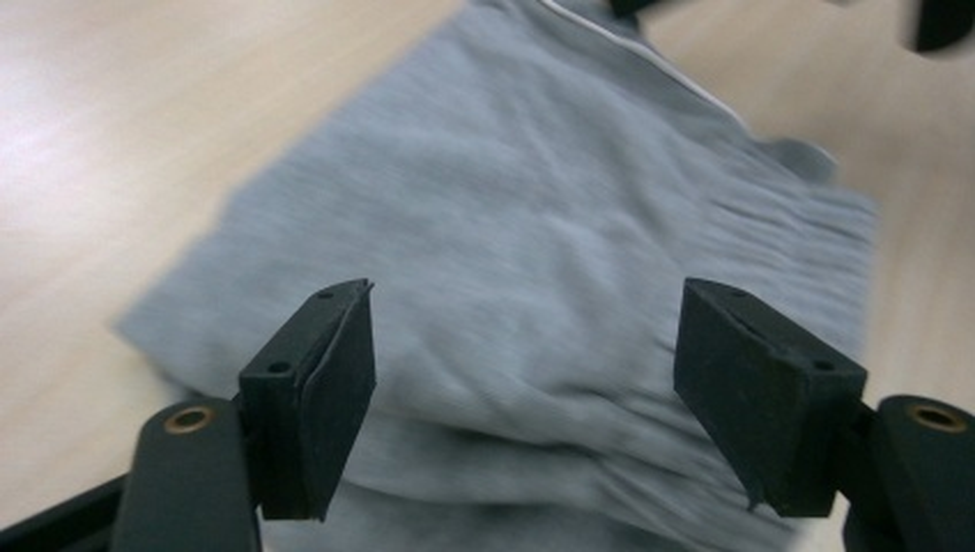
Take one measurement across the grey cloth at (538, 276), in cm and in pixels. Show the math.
Actual size: about 26.5 cm
Edges: (164, 276), (870, 276)
Size in the image = 870 - 164 = 706 px
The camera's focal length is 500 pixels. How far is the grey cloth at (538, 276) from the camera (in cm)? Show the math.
Distance = focal length * actual size / size in the image = 500 * 26.5 / 706 = 18.8 cm
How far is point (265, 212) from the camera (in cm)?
17.4
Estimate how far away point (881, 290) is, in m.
0.208
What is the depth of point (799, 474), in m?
0.066
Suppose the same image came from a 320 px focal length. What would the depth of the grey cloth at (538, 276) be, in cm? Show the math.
Distance = focal length * actual size / size in the image = 320 * 26.5 / 706 = 12.0 cm
